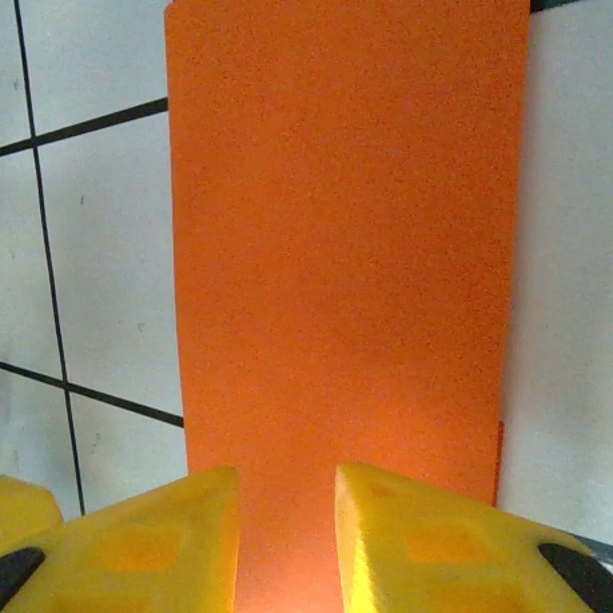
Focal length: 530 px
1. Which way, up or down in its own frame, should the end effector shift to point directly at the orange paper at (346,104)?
up
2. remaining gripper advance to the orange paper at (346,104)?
approximately 5.6 centimetres
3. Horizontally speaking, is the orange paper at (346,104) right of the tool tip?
yes
